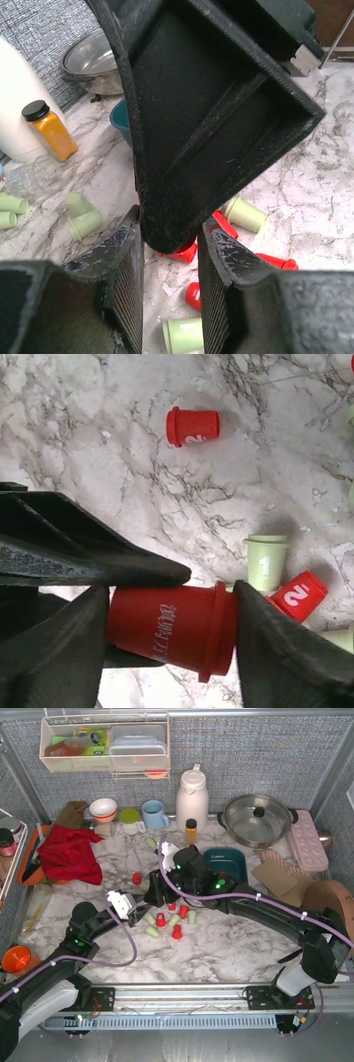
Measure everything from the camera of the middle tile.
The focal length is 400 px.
The separation between the fingertips and the red capsule at pixel column 172, row 626 measures 1.8 centimetres.
